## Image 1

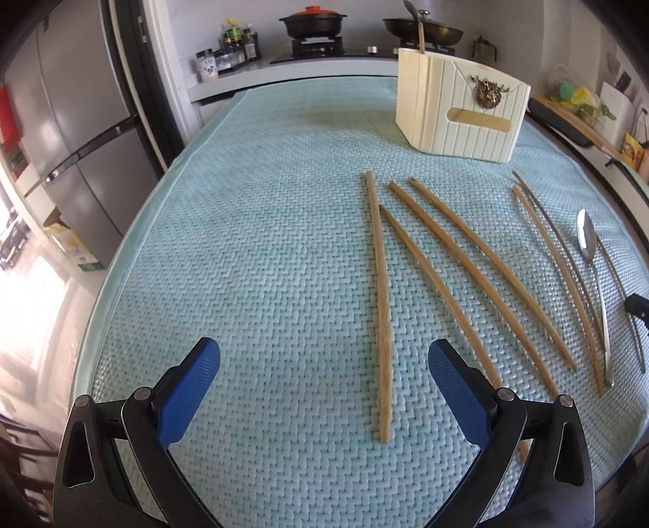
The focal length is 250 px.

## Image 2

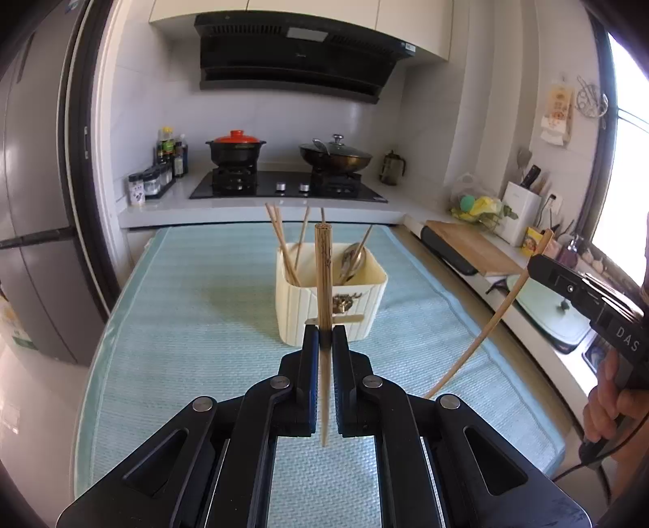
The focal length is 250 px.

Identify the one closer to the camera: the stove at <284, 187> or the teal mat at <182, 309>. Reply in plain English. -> Between the stove at <284, 187> and the teal mat at <182, 309>, the one closer to the camera is the teal mat.
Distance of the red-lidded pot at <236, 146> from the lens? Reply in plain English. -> The camera is separated from the red-lidded pot at <236, 146> by 807 millimetres.
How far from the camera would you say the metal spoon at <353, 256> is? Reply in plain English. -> From where the picture was taken, the metal spoon at <353, 256> is about 445 millimetres away.
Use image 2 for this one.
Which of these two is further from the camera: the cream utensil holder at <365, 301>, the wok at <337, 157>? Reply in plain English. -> Between the cream utensil holder at <365, 301> and the wok at <337, 157>, the one lying at greater depth is the wok.
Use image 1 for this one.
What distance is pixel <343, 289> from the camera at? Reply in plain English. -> Pixel <343, 289> sits 162 millimetres from the camera.
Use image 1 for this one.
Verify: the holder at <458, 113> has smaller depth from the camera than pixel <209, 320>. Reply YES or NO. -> NO
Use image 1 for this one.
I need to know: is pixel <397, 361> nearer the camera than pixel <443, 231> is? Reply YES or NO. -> YES
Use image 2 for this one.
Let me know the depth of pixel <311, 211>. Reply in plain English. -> By my estimate, pixel <311, 211> is 781 millimetres from the camera.
